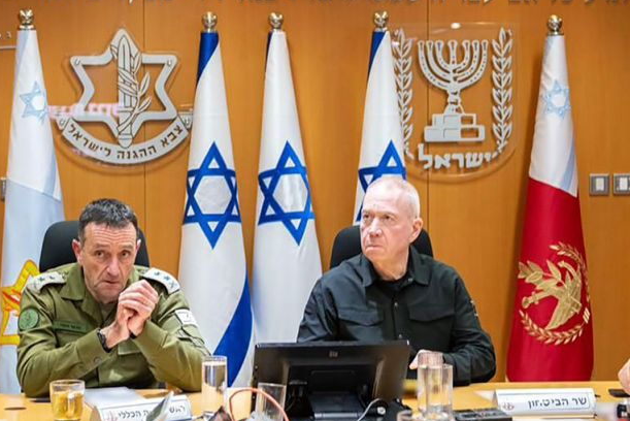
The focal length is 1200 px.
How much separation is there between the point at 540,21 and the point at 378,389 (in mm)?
3464

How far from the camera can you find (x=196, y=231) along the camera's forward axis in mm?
5643

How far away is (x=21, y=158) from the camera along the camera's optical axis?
215 inches

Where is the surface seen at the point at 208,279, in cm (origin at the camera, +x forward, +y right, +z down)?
(562, -50, 32)

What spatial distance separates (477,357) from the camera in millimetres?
4006

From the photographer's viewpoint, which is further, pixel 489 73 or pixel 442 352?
pixel 489 73

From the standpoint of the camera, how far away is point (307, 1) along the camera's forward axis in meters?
5.96

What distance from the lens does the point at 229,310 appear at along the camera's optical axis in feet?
18.5

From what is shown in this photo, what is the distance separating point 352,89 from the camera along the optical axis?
6001 millimetres

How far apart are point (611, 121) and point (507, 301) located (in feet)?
3.48

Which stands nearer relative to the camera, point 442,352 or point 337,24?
point 442,352

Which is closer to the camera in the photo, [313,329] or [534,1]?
[313,329]

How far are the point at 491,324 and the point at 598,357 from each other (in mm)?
608

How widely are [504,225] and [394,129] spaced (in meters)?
0.83

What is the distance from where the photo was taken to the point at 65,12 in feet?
18.7

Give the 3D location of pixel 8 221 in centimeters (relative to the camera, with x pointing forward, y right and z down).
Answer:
(547, -141, 5)

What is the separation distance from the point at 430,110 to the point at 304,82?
65 centimetres

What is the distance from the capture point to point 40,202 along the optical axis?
547 centimetres

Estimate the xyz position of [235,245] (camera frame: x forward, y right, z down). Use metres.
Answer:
(5.67, -0.38, 0.16)

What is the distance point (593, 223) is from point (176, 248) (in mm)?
2122

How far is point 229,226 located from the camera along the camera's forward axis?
18.6 ft
